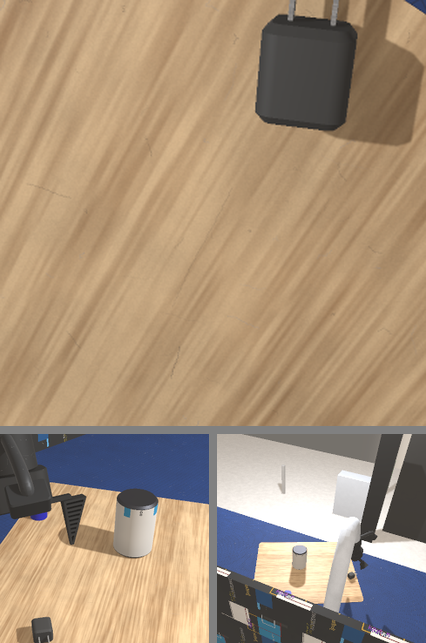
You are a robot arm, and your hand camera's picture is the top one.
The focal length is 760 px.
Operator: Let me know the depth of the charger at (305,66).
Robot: Close to 219 mm.
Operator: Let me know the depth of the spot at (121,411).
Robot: Close to 312 mm.
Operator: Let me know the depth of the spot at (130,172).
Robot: Close to 271 mm.
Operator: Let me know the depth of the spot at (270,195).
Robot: Close to 264 mm.
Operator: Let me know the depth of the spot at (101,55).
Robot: Close to 257 mm.
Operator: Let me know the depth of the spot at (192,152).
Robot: Close to 263 mm.
